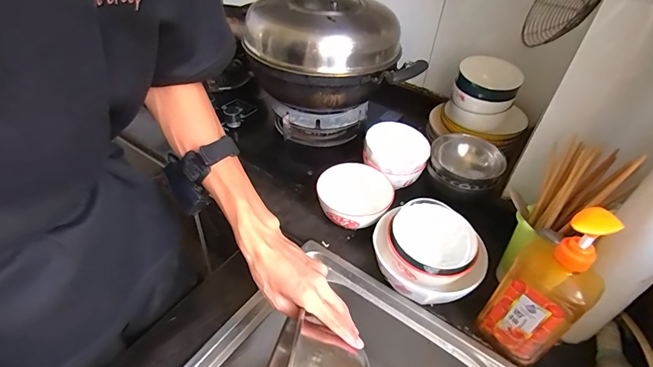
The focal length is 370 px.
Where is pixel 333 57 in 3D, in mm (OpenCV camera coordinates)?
(14, -250, 723)

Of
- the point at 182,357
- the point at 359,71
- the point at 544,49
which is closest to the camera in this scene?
the point at 182,357

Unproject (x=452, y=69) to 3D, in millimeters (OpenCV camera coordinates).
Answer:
(344, -312, 997)

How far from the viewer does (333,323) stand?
1.352ft

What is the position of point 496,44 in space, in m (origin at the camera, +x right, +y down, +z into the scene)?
(0.417, -0.342, 0.901)

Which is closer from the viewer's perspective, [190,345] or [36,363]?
[36,363]

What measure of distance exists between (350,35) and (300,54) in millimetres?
100

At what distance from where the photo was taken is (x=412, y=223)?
619 millimetres

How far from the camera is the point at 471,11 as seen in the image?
91.2 cm

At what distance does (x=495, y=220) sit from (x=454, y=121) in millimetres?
241

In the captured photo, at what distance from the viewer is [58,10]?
22.8cm

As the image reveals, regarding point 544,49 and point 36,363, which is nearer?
point 36,363

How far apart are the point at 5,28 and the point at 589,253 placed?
54.2 centimetres

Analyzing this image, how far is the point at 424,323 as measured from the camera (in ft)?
1.849

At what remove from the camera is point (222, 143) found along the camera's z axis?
0.435 m

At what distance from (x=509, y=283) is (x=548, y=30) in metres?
0.428

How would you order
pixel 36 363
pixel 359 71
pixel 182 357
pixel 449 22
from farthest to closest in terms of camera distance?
1. pixel 449 22
2. pixel 359 71
3. pixel 182 357
4. pixel 36 363

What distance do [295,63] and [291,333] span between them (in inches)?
18.72

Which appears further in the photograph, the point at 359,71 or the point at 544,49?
the point at 544,49

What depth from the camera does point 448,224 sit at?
1.969 feet

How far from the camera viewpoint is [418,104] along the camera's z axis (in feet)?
3.285

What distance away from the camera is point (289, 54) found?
70.0 cm

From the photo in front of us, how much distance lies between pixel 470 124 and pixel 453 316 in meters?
0.408
